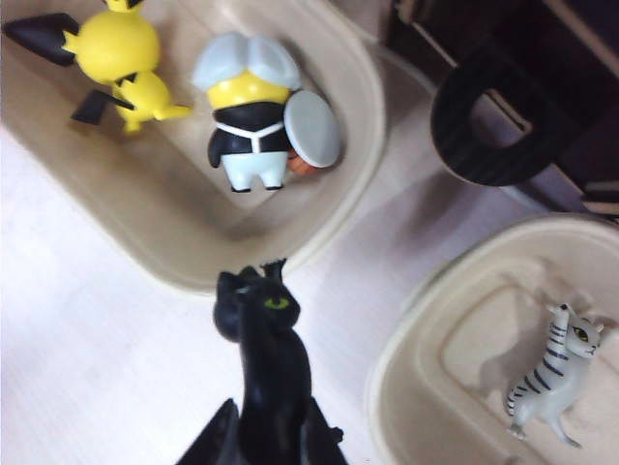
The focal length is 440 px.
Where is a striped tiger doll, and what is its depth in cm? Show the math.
Location: (548, 387)
Edge pixels: (543, 420), (567, 304)
Apparent span = √((567 − 543)² + (420 − 304)²) = 118 px
Actual span ≈ 4.8 cm
Distance = focal length × actual span / apparent span = 440 × 4.8 / 118 = 17.9 cm
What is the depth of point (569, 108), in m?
0.111
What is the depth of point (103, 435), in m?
0.222
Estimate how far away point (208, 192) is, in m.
0.204
